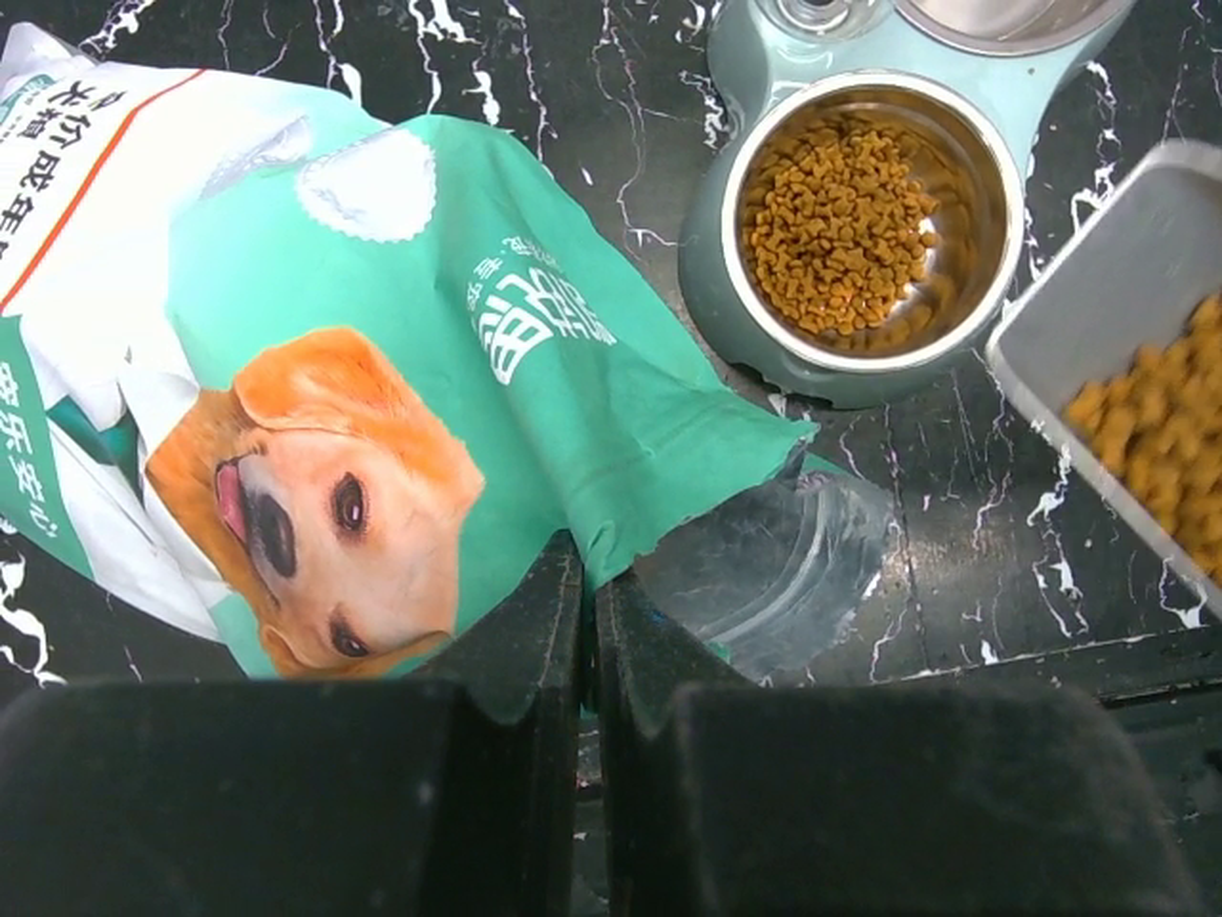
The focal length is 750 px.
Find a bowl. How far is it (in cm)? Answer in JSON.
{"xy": [957, 157], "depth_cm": 34.0}
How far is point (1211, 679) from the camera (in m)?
0.391
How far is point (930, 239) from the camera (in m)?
0.366
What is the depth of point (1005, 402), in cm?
38.5
